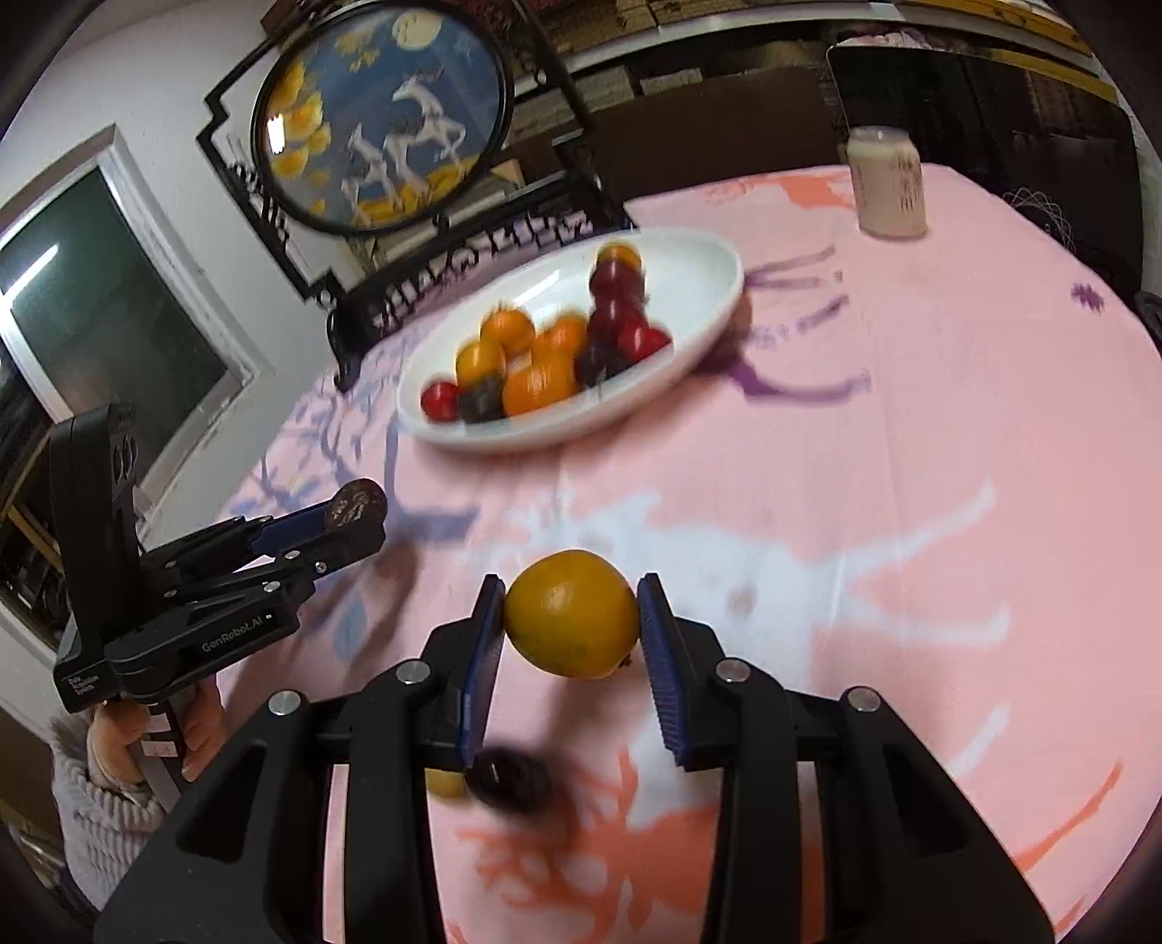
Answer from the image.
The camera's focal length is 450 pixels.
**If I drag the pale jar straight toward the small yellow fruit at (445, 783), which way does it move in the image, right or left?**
left

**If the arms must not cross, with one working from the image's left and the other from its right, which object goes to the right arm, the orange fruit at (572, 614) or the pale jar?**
the pale jar

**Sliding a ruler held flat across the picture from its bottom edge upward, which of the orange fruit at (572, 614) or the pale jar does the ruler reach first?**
the orange fruit

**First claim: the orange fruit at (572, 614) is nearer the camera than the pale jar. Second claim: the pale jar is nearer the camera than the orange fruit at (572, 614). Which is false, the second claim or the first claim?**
the second claim

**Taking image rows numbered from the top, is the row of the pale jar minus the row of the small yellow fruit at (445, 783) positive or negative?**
negative

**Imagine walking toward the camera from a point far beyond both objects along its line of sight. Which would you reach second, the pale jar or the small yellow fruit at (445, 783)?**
the small yellow fruit

